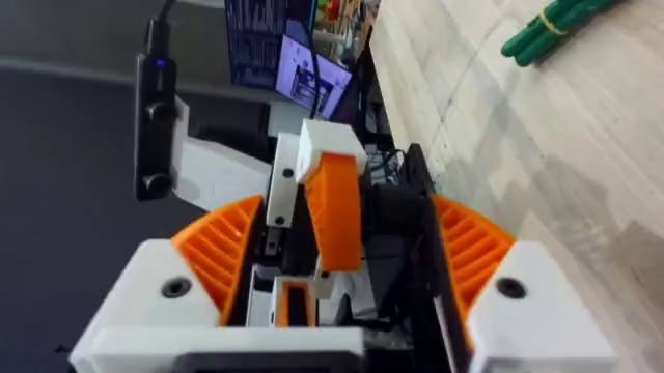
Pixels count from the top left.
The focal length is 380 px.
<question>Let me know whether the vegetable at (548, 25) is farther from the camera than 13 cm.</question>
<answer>Yes.</answer>
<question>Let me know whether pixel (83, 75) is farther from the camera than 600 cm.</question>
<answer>No.</answer>
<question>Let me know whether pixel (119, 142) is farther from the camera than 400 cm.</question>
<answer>No.</answer>
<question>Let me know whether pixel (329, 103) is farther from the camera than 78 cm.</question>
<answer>Yes.</answer>
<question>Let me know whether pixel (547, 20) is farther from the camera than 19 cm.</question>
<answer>Yes.</answer>
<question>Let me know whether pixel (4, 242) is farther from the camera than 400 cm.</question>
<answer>No.</answer>
